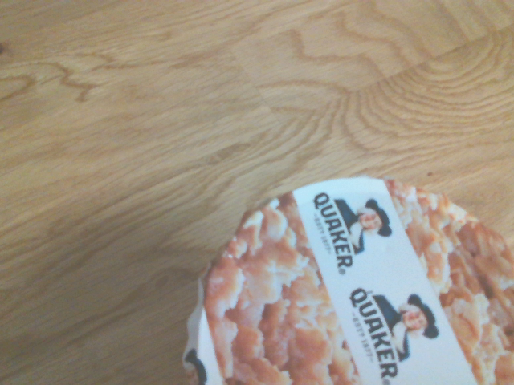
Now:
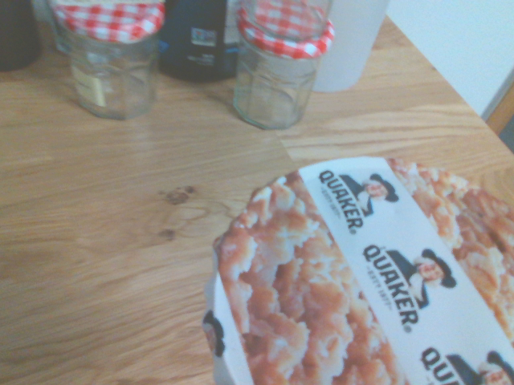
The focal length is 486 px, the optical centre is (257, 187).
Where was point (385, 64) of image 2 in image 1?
out of view
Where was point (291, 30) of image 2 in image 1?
out of view
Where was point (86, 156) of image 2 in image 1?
out of view
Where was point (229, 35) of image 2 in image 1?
out of view
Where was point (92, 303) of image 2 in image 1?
out of view
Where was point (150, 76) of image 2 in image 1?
out of view
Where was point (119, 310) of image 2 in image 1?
out of view
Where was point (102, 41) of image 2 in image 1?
out of view
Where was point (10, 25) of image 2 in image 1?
out of view
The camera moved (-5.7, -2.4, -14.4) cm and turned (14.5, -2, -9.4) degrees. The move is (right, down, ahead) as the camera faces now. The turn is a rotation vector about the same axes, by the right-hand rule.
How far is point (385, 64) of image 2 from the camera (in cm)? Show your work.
Same point in image 1: out of view, so can't triangulate
Estimated depth ≈ 59.8 cm
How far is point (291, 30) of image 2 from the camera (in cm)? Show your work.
Same point in image 1: out of view, so can't triangulate
Estimated depth ≈ 38.7 cm
